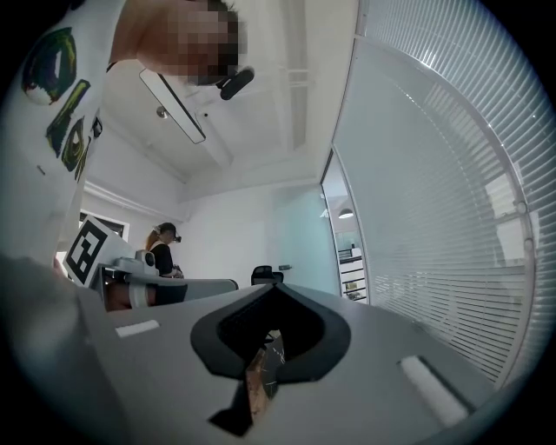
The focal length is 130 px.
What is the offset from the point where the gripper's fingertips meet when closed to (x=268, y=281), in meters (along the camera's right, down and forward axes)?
(-0.127, 0.775, 1.565)

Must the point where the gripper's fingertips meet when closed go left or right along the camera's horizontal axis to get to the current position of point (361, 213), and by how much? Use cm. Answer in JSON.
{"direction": "right", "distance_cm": 73.8}

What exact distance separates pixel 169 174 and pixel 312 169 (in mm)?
3015

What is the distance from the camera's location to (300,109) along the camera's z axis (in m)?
1.89

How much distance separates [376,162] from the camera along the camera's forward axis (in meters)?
0.71

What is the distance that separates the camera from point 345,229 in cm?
304.9

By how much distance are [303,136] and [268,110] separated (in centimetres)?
93.3

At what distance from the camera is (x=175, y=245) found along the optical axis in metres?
2.29

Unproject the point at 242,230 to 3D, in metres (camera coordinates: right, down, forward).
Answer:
(-0.597, 0.185, 2.180)

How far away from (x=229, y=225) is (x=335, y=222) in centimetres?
246.2

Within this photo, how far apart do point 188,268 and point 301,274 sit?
2080 millimetres

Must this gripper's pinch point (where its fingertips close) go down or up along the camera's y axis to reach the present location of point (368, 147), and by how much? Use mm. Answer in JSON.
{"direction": "up", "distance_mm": 570}

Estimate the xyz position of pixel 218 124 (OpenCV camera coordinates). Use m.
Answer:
(-1.074, -1.722, 1.944)

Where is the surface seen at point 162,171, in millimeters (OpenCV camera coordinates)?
(-2386, -1002, 2110)

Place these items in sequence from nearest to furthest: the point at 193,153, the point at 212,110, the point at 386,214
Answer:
the point at 386,214, the point at 212,110, the point at 193,153

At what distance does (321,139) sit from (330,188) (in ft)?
2.99

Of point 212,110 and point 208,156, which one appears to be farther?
point 208,156

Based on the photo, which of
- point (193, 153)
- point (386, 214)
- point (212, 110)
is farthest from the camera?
point (193, 153)

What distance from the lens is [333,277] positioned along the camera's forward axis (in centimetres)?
182.0

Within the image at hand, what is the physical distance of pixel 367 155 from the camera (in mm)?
799

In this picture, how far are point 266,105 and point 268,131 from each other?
1.789ft

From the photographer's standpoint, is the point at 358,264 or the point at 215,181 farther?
the point at 215,181

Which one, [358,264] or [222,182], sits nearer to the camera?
[358,264]

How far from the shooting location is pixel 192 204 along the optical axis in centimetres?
248.6

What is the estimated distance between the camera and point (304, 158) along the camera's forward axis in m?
2.50

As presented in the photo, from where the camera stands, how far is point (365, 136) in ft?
2.47

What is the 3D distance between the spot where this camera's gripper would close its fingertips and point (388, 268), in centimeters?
101.0
